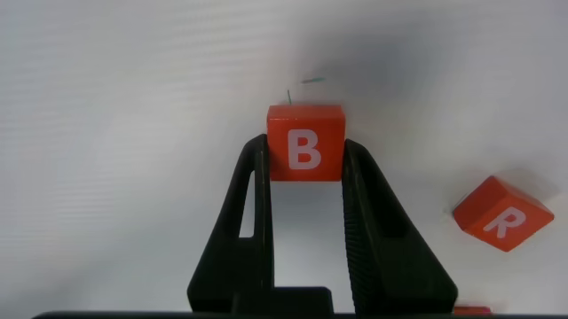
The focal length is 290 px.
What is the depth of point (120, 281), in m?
0.214
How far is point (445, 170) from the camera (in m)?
0.147
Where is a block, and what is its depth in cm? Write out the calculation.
Location: (306, 127)
Edges: (268, 143), (343, 143)
Span in the image = 343 - 268 = 75 px
Physical span ≈ 3.0 cm
Depth = focal length × physical span / span in the image = 290 × 3.0 / 75 = 11.6 cm
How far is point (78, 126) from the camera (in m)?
0.154
